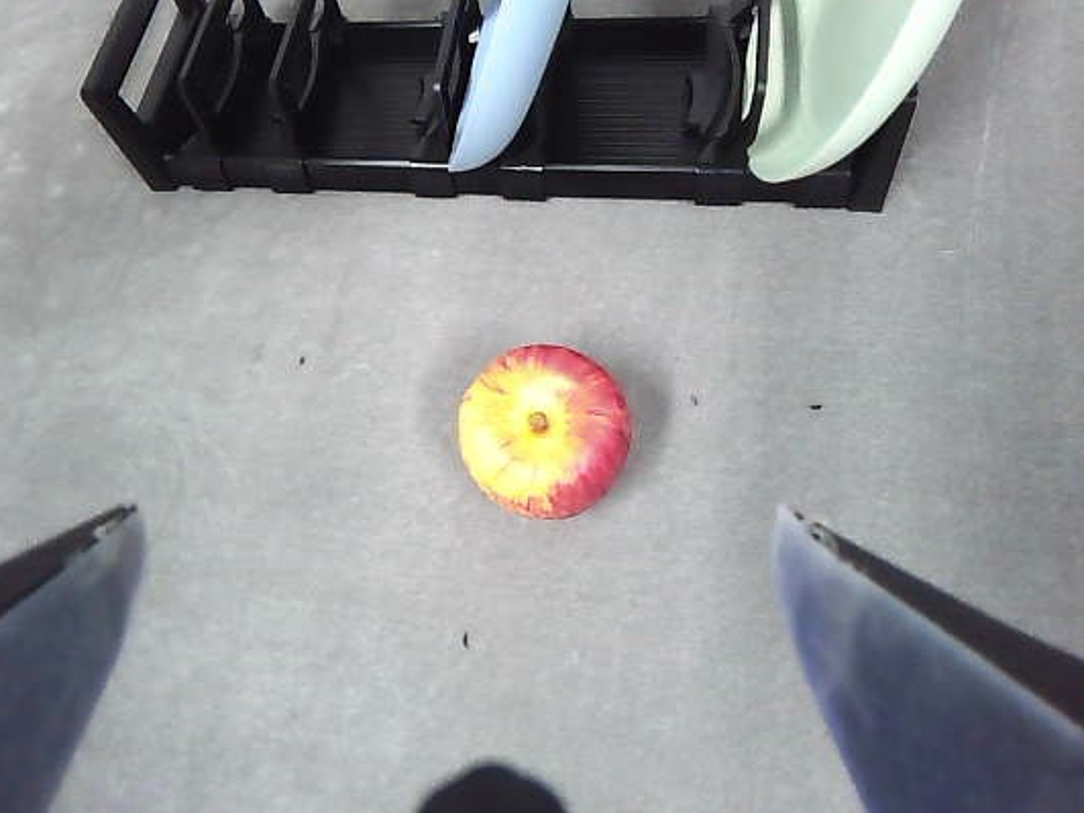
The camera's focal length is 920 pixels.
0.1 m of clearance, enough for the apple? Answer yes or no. Yes.
